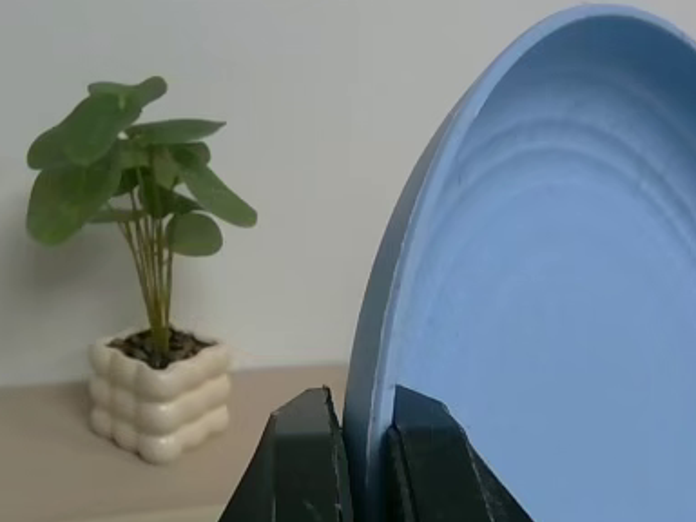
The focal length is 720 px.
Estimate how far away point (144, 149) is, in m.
0.495
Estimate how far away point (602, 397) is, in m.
0.158
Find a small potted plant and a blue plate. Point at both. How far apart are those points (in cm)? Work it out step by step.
Small potted plant: at (113, 171), depth ≈ 47.4 cm
Blue plate: at (600, 280), depth ≈ 16.2 cm
Offset in the image plane ≈ 20.9 cm
Depth offset = 47.4 − 16.2 = 31.2 cm
Straight-line distance = √(offset in the image plane² + depth offset²) = √(20.9² + 31.2²) = 37.6 cm
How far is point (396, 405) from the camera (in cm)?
8.4
